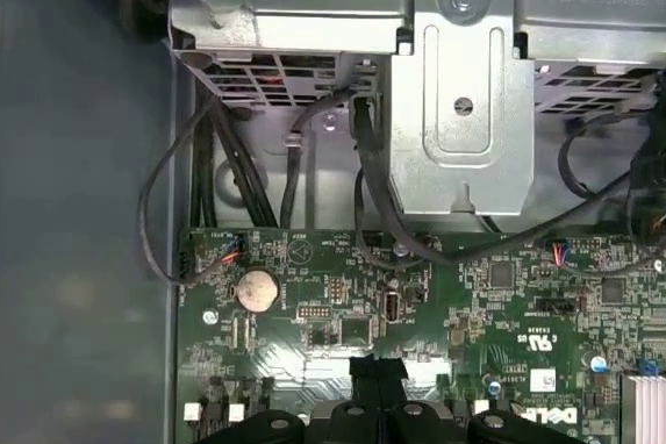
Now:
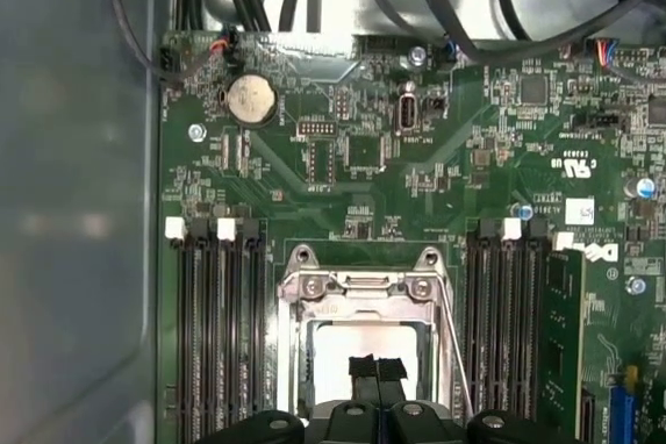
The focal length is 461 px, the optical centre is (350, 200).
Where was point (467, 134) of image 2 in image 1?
[444, 315]
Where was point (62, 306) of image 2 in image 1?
out of view
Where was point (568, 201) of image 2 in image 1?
[533, 371]
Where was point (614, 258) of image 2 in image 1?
[573, 420]
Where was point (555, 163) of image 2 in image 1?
[520, 338]
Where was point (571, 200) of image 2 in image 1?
[535, 370]
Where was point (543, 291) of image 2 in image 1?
out of view
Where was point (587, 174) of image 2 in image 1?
[549, 348]
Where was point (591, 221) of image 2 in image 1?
[552, 388]
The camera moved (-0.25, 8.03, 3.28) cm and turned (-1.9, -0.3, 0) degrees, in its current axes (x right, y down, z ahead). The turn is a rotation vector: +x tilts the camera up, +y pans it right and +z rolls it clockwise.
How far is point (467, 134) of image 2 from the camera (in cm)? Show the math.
Same point in image 1: (444, 315)
Lens distortion: small
Without the rotation = (444, 315) rotated by (1.9, 0.3, 0) degrees = (446, 299)
Parallax in y = 299 - 134 = 165 px
Pixels from centre = 299 - 200 = 99 px
Depth = (focal length * move down - pixels from centre * move ahead) / parallax = (461 * 8.03 - 99 * 3.28) / 165 = (3701.83 - 324.72) / 165 = 3377.11 / 165 = 20.5 cm
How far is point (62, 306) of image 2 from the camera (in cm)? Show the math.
Same point in image 1: out of view, so can't triangulate
Estimated depth: about 13.6 cm
